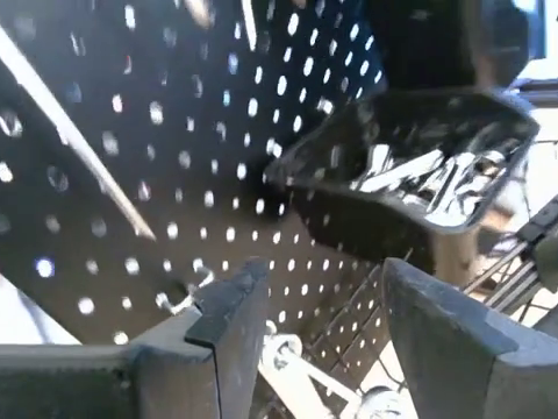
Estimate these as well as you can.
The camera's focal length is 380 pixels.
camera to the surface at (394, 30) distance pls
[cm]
23.2 centimeters.
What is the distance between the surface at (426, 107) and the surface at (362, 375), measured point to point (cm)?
23.6 centimeters.
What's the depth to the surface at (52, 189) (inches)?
5.9 inches.
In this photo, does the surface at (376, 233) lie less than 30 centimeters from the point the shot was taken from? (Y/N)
Y.
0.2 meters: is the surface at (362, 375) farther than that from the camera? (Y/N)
Y.
